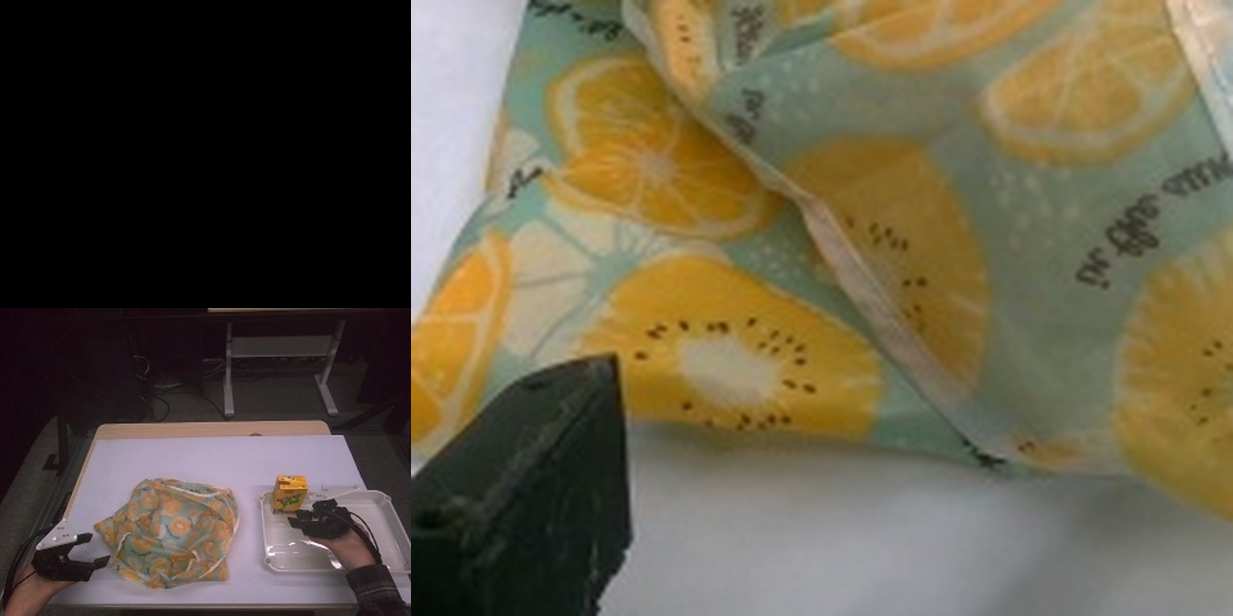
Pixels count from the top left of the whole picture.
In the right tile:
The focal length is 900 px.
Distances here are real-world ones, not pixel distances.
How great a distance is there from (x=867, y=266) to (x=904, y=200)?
0.049ft

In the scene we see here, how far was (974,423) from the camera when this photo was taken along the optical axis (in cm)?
14.8

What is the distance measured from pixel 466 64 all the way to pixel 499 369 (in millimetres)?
97

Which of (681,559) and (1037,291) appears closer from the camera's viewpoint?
(1037,291)

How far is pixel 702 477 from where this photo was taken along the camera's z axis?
16.1cm

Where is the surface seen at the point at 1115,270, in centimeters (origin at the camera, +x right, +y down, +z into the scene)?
(4.2, -0.5, 12.7)

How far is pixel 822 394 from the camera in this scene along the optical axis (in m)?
0.143

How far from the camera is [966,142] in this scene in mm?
132

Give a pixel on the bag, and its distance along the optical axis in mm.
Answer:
(1148,171), 122 mm

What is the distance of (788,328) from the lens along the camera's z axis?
0.481 ft

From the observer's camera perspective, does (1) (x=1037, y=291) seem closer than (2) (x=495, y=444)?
No

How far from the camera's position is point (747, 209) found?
167mm

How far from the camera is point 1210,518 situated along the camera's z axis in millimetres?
154

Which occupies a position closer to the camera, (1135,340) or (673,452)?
(1135,340)

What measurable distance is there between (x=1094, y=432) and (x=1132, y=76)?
0.174ft

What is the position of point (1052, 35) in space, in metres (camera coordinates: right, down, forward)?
(0.032, -0.038, 0.125)

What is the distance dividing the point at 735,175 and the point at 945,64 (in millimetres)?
54

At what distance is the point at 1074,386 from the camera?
136 mm
